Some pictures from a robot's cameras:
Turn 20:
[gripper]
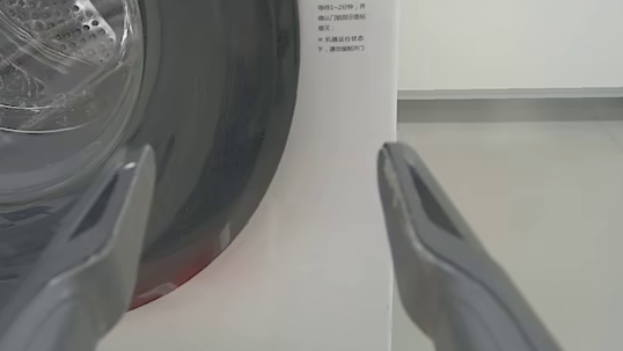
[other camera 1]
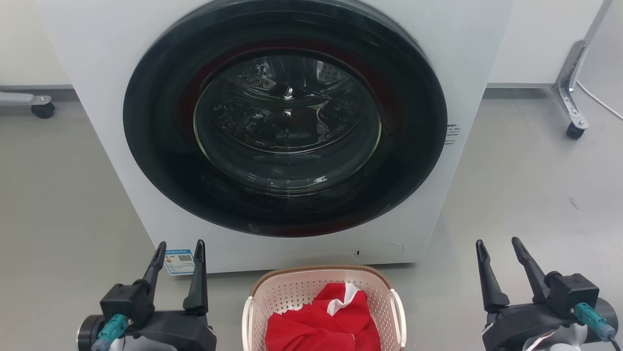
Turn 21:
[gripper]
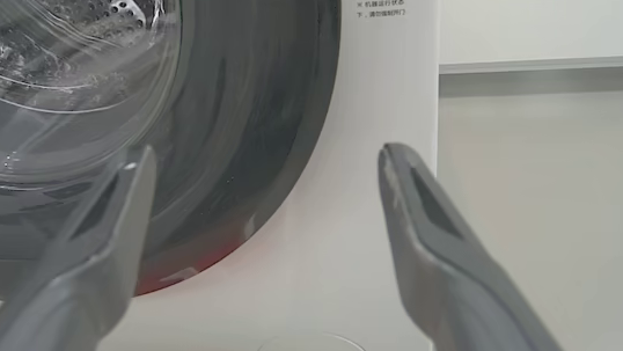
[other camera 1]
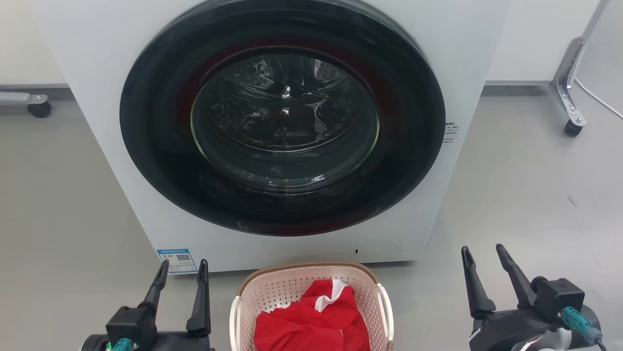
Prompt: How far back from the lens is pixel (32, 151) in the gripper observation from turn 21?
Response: 0.430 m

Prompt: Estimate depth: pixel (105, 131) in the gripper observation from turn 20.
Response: 0.408 m

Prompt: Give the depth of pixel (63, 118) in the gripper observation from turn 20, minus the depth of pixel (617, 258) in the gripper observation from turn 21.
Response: -0.333 m

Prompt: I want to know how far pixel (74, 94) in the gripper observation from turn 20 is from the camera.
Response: 0.425 m

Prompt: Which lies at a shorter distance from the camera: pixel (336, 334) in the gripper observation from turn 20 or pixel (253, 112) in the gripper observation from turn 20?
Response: pixel (253, 112) in the gripper observation from turn 20

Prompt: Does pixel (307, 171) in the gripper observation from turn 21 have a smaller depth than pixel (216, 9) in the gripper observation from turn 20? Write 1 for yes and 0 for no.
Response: 0

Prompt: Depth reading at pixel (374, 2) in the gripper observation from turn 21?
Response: 0.348 m

